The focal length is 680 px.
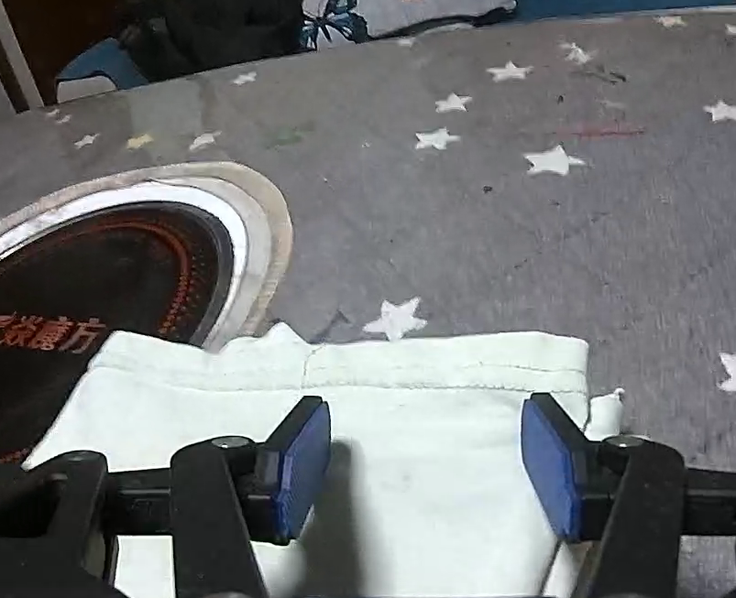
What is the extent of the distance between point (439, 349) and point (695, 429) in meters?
0.078

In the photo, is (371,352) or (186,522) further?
(371,352)

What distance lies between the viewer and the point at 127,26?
154.2cm

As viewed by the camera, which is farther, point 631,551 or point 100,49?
point 100,49

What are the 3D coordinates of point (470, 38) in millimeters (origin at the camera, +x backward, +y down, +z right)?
(-476, -192, 74)

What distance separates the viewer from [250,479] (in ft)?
0.325

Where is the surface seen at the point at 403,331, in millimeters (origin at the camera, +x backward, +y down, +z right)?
(-247, 12, 13)

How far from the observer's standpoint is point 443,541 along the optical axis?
13.1 cm

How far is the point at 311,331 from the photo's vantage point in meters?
0.262

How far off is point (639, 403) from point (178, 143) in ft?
1.238

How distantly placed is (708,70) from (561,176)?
0.143 m

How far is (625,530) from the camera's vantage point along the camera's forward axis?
70mm

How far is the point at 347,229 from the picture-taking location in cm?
31.2

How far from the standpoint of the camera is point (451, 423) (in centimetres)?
15.5

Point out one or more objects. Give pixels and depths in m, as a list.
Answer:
- pale green folded garment (425,411): 0.164 m

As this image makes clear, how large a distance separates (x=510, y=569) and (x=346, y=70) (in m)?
0.426

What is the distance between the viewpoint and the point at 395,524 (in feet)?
0.451

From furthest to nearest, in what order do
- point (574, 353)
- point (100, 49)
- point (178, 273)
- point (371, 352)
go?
point (100, 49) → point (178, 273) → point (371, 352) → point (574, 353)
